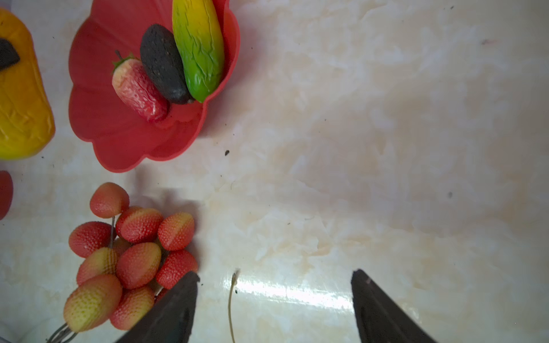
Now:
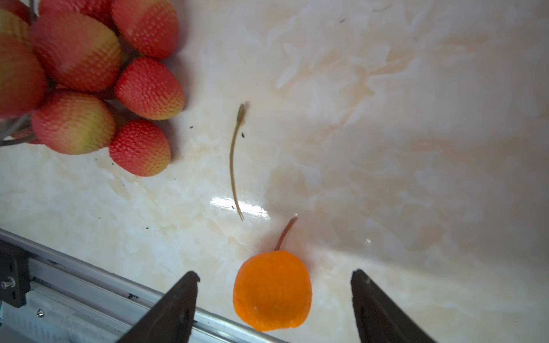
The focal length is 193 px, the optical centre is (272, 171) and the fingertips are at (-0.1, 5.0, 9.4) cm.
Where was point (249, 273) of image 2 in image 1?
out of view
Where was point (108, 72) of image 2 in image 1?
[154, 273]
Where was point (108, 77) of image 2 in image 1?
[153, 275]
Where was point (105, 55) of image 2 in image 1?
[153, 266]
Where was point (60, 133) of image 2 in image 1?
[126, 321]
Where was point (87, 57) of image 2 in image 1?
[144, 273]
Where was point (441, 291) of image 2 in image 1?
out of view
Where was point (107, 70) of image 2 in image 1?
[153, 273]
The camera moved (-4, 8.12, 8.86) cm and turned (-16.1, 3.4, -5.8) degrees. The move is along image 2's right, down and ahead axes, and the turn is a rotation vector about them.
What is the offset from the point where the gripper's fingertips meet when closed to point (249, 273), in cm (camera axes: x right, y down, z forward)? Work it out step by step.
Match in image 1: out of view, so can't triangulate
Estimated depth ≈ 12.1 cm
Right of the camera ≈ -1.5 cm
Down from the camera ≈ 6.0 cm
From the fingertips = (right, down, depth) - fingertips = (-1.5, 6.0, 12.1) - (-0.1, 5.0, 9.4) = (-1.4, 1.0, 2.7) cm
Between the fingers? no
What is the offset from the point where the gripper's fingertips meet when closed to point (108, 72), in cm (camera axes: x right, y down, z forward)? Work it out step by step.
Match in image 1: (154, 273)
Lens distortion: small, but non-square pixels can throw off triangulation
Estimated depth ≈ 11.3 cm
Right of the camera ≈ -9.7 cm
Down from the camera ≈ -5.4 cm
From the fingertips = (right, down, depth) - fingertips = (-9.7, -5.4, 11.3) - (-0.1, 5.0, 9.4) = (-9.6, -10.4, 1.9) cm
Between the fingers? no
